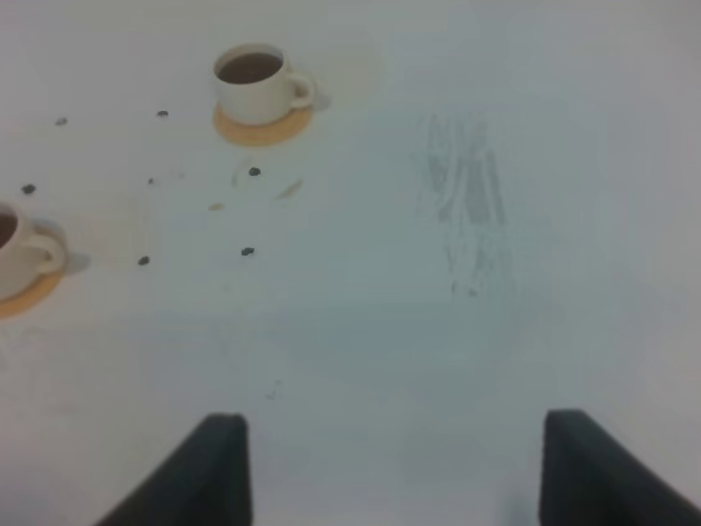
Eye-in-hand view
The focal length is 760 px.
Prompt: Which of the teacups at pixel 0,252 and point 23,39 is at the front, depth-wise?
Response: teacups at pixel 0,252

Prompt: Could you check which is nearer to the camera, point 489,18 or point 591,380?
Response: point 591,380

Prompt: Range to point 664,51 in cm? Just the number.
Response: 56.5

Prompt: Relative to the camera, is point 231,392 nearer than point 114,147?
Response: Yes.

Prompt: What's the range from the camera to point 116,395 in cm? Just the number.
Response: 42.2

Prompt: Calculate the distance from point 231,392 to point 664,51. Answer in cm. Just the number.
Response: 40.5

